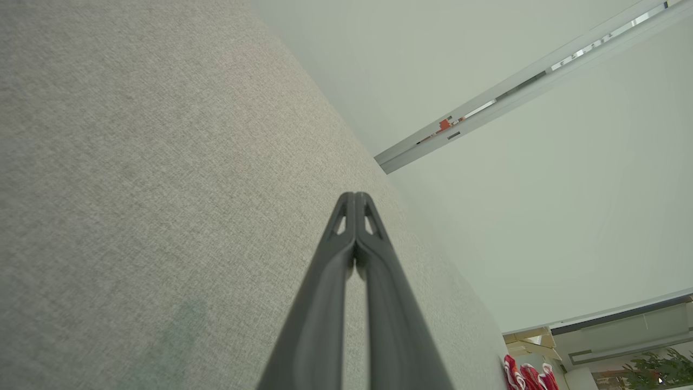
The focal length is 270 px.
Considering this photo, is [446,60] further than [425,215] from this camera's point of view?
No

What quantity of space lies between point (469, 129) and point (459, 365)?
1.873 ft

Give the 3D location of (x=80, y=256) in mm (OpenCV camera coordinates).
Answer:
(-125, 33, 118)

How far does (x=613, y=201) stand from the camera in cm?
74.3

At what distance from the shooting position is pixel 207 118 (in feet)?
0.685

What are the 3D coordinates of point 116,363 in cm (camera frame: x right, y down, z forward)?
(-10.3, 8.0, 11.2)

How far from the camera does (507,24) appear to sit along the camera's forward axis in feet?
1.885

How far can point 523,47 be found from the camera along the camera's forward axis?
0.592 m

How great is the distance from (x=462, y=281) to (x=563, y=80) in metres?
0.531

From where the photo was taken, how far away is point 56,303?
105mm

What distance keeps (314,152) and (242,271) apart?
16.4 centimetres

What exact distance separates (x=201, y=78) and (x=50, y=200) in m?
0.147

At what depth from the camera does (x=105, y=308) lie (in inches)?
4.63

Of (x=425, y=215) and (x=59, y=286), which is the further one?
(x=425, y=215)

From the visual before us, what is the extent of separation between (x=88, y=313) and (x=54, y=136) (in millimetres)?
91

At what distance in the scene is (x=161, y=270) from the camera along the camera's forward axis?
0.141m

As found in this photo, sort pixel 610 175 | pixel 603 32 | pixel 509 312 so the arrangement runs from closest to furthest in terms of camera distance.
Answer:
pixel 603 32 < pixel 610 175 < pixel 509 312

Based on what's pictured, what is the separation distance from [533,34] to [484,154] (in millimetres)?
305

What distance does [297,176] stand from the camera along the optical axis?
26.1 cm

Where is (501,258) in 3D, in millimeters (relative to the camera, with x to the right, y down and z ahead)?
(556, 261, 934)

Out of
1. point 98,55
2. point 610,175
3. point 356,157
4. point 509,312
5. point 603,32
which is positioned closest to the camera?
point 98,55

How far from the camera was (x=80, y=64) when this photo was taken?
5.98 inches

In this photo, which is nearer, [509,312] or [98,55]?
[98,55]
